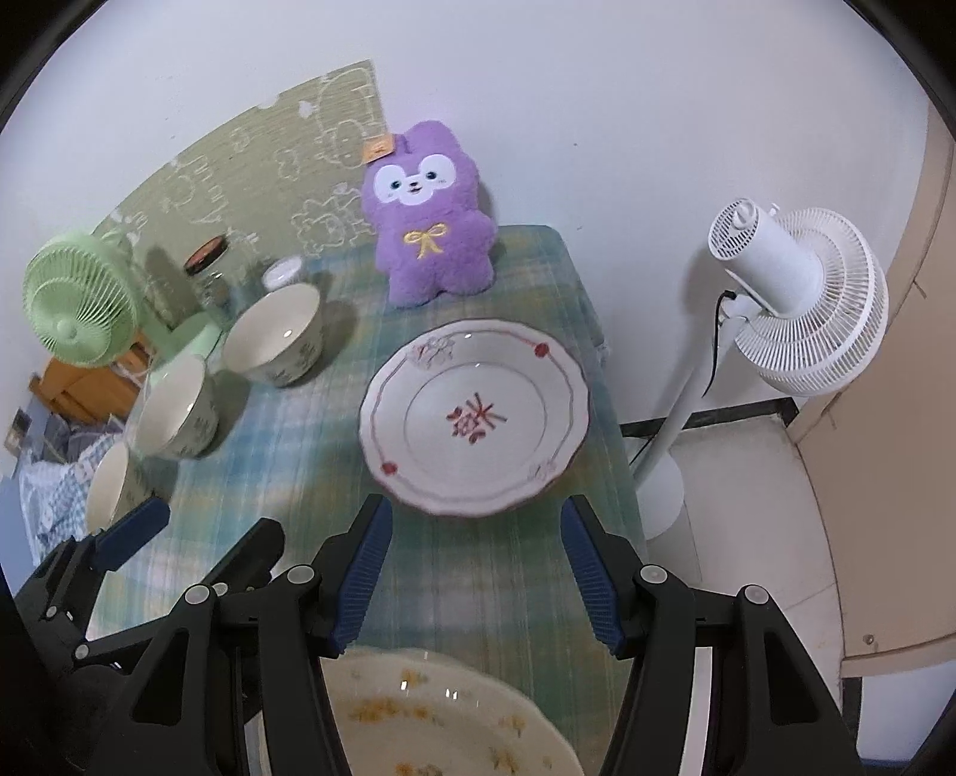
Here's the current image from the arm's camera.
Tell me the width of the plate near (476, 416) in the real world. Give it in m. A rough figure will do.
0.17
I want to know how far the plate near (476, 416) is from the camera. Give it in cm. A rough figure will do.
30
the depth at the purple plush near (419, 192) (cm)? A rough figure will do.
33
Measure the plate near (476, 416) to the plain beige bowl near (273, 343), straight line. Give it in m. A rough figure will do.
0.25
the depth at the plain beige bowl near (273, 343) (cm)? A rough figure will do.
37
